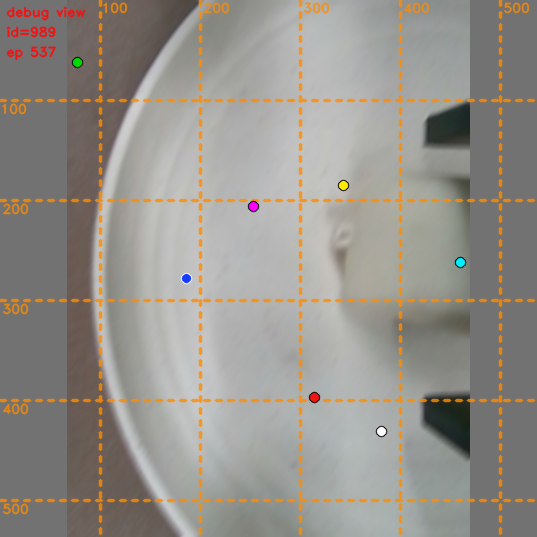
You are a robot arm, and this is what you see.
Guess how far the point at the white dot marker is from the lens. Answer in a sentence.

I'd say 176 millimeters.

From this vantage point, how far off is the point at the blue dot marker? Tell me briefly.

Around 164 millimeters.

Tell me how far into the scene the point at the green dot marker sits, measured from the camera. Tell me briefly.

165 millimeters from the camera.

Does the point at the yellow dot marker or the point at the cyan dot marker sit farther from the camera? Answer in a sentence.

The point at the yellow dot marker is further away.

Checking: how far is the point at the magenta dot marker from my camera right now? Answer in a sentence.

It's roughly 169 millimeters from the lens.

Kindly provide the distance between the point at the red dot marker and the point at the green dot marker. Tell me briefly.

roughly 110 millimeters

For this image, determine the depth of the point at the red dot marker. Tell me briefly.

173 millimeters from the camera.

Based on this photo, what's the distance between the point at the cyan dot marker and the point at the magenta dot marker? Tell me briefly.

Around 55 millimeters.

